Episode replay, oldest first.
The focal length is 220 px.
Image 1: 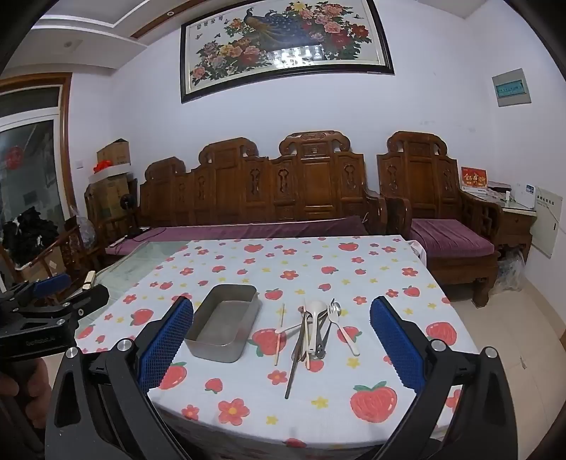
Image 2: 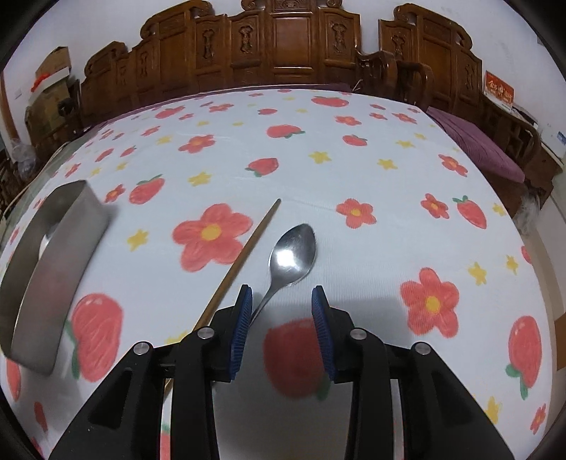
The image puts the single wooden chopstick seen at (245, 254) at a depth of 6.2 inches.
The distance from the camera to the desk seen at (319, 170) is 8.7 inches.
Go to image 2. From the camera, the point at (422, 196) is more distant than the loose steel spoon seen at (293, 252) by 2.2 inches.
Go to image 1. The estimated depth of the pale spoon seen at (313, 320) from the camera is 17.8 inches.
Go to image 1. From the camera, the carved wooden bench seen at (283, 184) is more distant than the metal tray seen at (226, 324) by 43.1 inches.
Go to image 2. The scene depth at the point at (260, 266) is 5.9 inches.
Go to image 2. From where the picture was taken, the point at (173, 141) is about 11.6 inches away.
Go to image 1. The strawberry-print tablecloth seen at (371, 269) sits 25.4 inches from the camera.
